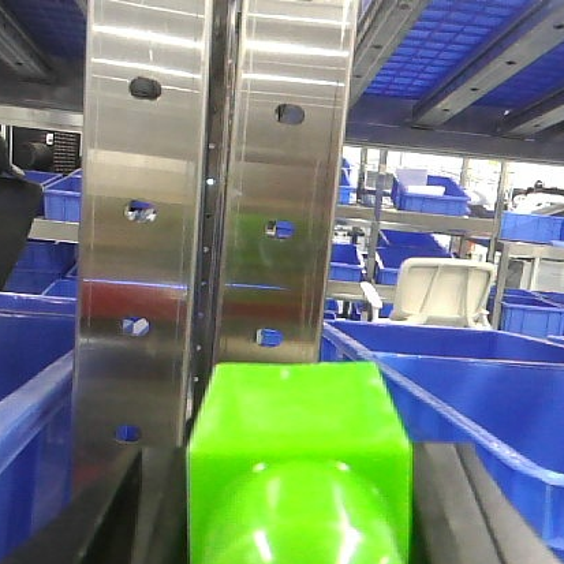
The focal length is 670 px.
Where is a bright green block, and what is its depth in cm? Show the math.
Position in the image: (299, 449)
Edges: (190, 510), (409, 509)
Size in pixels = √((409 − 190)² + (510 − 509)²) = 219 px
Physical size ≈ 3.0 cm
Depth = focal length × physical size ÷ size in pixels = 670 × 3.0 ÷ 219 = 9.2 cm
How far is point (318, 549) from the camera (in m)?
0.082
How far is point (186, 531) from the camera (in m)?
0.098
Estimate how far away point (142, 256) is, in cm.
27.9
